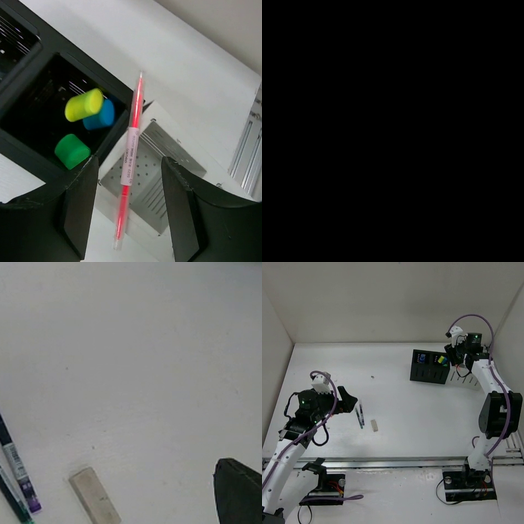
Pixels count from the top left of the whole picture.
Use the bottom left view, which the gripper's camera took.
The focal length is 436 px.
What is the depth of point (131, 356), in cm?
42.1
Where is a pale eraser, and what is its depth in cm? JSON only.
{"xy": [94, 500], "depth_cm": 35.9}
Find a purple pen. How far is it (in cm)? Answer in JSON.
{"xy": [1, 431], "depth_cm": 34.5}
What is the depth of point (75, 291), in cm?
41.3
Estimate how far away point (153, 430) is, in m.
0.41
